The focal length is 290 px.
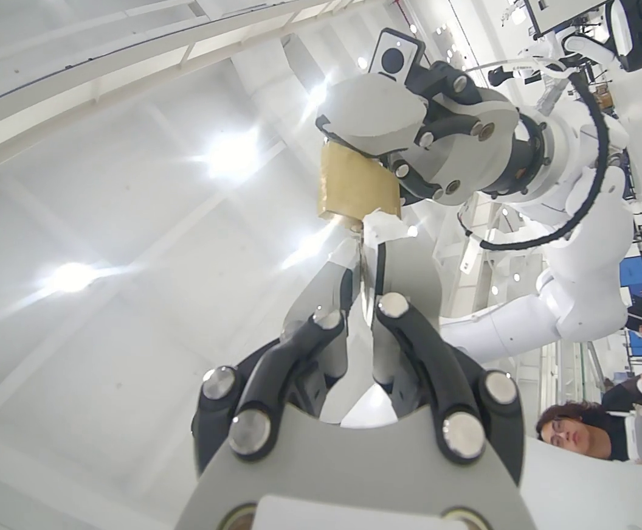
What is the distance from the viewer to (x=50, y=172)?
2691 millimetres

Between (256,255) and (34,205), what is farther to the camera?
(256,255)

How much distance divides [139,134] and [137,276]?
155.2 centimetres

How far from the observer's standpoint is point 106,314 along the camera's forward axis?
3.044 metres

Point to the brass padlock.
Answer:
(352,186)

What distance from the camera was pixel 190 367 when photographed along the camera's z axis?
3515mm

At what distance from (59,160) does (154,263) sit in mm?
1301

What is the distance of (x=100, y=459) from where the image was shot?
2.990 meters

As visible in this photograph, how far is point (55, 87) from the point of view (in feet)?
7.537

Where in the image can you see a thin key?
[362,269]

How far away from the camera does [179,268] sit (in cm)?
336.8

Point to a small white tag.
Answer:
[388, 227]

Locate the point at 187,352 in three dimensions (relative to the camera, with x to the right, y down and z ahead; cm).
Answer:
(-149.6, 96.2, 348.9)

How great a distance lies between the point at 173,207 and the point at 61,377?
194.3 centimetres

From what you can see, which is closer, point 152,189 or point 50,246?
point 50,246

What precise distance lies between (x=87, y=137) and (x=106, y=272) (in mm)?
1375

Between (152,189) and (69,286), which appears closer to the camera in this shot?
(69,286)

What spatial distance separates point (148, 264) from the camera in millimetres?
3190

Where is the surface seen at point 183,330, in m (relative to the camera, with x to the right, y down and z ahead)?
(-1.515, 0.700, 3.408)

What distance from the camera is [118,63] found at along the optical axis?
2.602 meters
